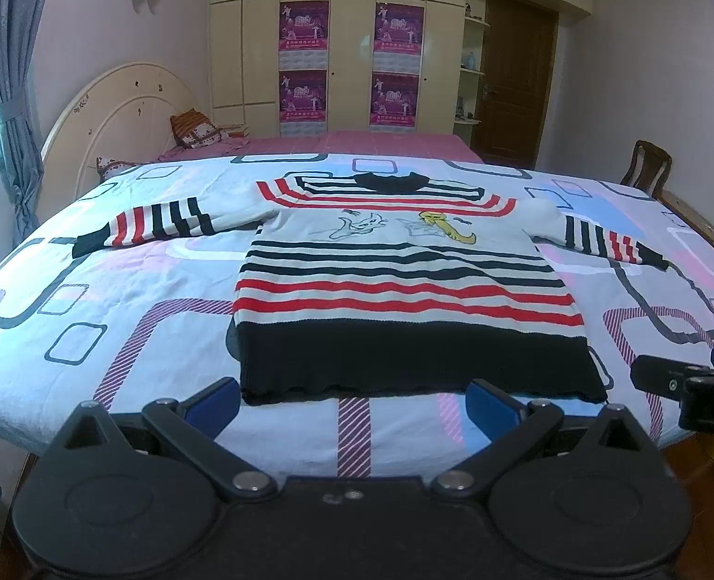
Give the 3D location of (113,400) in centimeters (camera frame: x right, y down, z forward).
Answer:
(-22.0, 9.8, 24.4)

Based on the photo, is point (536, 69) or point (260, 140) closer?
point (260, 140)

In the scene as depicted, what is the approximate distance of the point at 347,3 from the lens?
6.486 ft

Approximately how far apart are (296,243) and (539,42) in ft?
11.883

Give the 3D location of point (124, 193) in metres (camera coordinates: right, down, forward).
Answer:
(-0.532, -0.226, 0.641)

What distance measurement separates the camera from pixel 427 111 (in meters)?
2.562

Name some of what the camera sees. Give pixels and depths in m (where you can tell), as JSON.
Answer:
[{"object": "cream headboard", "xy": [116, 108], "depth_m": 1.186}, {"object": "sheet", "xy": [130, 300], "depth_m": 0.356}, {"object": "wooden chair", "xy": [649, 166]}, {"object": "small striped sweater", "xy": [400, 280], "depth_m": 0.402}, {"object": "pink bed", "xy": [353, 144], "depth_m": 1.826}]

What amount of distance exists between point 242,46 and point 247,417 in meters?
2.820

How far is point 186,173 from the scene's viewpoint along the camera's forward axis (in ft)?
2.382

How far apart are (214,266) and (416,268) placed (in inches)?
10.03

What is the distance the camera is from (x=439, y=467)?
225 mm

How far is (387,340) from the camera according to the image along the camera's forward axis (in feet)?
1.053

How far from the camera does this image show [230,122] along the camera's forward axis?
7.983 ft

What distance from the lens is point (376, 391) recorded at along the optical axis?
278 millimetres

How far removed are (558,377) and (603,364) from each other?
0.080 meters

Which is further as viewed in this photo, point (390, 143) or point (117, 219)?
point (390, 143)

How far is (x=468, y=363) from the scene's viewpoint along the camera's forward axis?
0.301m

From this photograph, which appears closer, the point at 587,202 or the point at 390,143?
the point at 587,202
